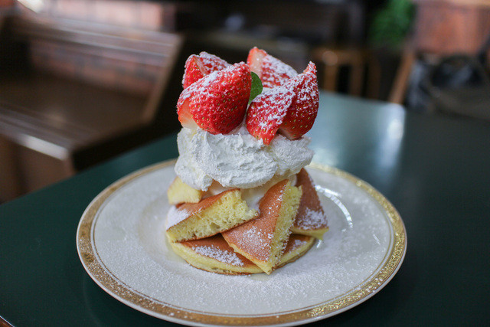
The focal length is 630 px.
### Tell me if the pancake slice at <230, 259> is beyond 60 cm from the camera.
no

### Distance of the green leaf garnish at <255, 86> relative to the yellow sponge cake at <267, 227>, in centimeters?
9.6

### distance from the dessert at <243, 165> to the strawberry at <285, 108>, in centimeters?
4.6

### What's the camera's distance to the strawberry at <285, 108>, in centimeters?
40.1

